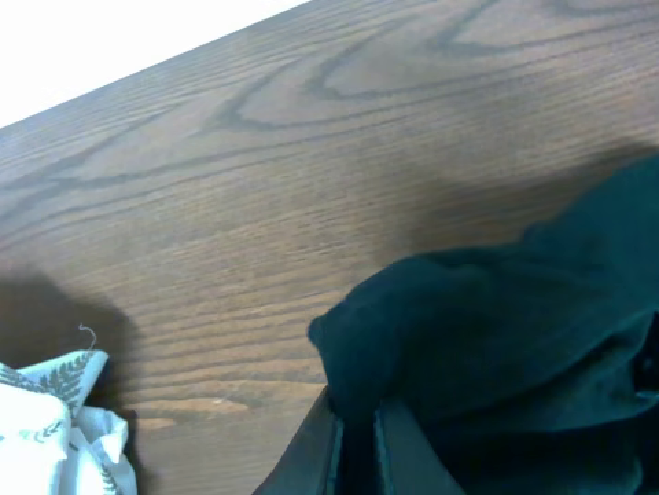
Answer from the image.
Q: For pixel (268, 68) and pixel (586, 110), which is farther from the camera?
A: Pixel (268, 68).
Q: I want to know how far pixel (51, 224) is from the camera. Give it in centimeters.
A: 43.9 cm.
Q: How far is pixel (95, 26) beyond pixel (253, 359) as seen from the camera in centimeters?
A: 8.6 cm.
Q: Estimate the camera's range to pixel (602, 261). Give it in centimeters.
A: 25.0 cm.
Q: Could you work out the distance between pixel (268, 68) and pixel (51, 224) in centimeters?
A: 25.6 cm.
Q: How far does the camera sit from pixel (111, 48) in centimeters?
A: 43.8 cm.
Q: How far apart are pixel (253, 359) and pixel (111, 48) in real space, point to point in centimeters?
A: 33.2 cm.
